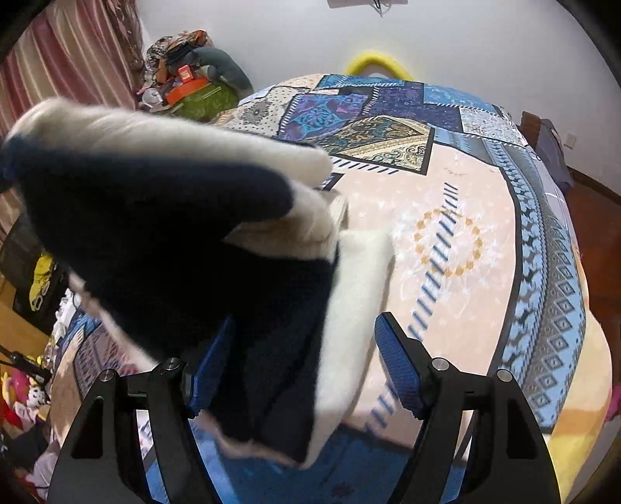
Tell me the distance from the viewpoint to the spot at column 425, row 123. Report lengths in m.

0.355 meters.

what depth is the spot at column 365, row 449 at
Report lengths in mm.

100 millimeters.

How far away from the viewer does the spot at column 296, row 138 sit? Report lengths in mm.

445 millimeters.

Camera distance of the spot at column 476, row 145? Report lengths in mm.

253 millimeters.

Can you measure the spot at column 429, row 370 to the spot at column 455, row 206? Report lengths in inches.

6.0 inches.

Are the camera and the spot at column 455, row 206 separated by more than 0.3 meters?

No.

